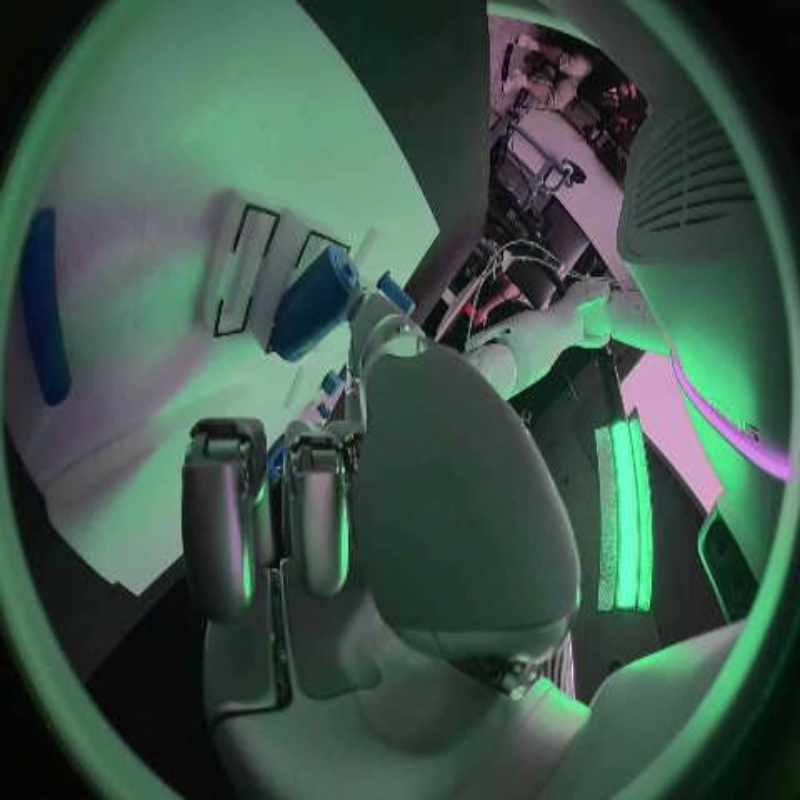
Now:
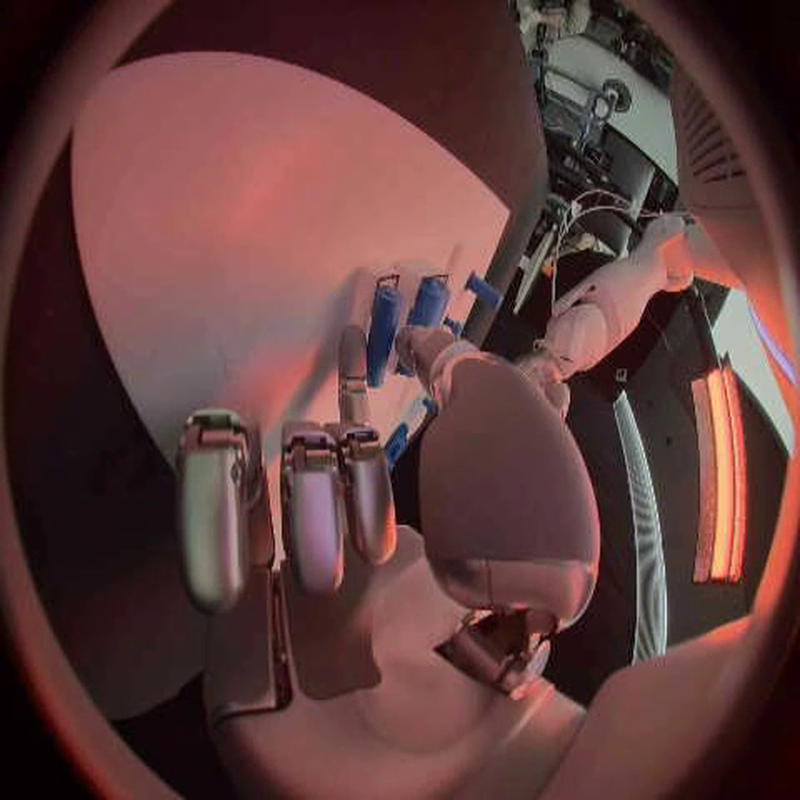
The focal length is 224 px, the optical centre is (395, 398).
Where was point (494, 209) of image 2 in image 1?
[422, 219]
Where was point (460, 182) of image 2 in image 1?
[386, 166]
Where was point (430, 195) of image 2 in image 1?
[343, 162]
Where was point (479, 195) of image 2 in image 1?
[406, 194]
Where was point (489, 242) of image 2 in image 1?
[411, 254]
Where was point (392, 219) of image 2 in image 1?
[285, 167]
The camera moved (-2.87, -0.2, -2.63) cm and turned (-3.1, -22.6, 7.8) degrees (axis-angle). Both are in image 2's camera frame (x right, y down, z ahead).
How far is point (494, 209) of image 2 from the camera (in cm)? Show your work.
Same point in image 1: (422, 219)
Lens distortion: too large to triangulate
Depth ≈ 21.7 cm
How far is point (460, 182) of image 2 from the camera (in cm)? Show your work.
Same point in image 1: (386, 166)
Lens distortion: too large to triangulate
Depth ≈ 14.1 cm
